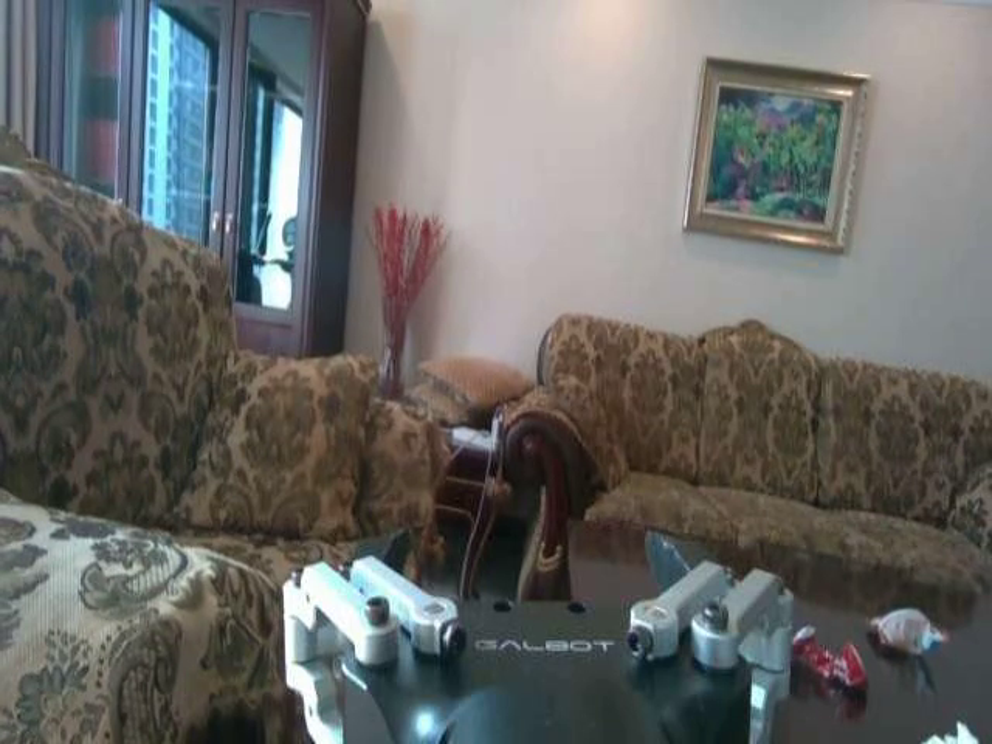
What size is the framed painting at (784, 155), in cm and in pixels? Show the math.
Physical size ~ 80.5 cm
Edge pixels: (695, 144), (856, 164)
Size in pixels = sqrt((856 - 695)**2 + (164 - 144)**2) = 162 px
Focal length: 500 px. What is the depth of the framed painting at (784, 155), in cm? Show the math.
Depth = focal length * physical size / size in pixels = 500 * 80.5 / 162 = 248.5 cm
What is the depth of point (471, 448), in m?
2.010
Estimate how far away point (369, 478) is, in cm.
133.9
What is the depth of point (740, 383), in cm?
237.5
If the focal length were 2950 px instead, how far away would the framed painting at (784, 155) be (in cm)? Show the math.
Depth = focal length * physical size / size in pixels = 2950 * 80.5 / 162 = 1465.9 cm
